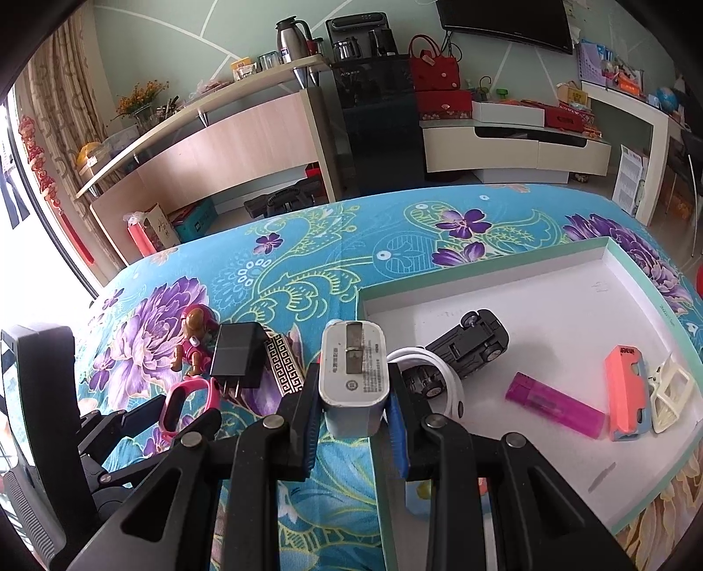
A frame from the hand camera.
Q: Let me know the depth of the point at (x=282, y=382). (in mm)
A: 192 mm.
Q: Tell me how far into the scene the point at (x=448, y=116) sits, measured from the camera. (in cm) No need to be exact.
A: 107 cm.
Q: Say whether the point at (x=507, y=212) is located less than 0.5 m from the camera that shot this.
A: Yep.
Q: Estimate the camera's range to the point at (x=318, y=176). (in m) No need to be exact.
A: 1.30 m.
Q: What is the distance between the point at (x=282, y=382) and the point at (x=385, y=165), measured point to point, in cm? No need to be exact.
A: 117 cm.
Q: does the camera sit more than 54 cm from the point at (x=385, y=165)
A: Yep.
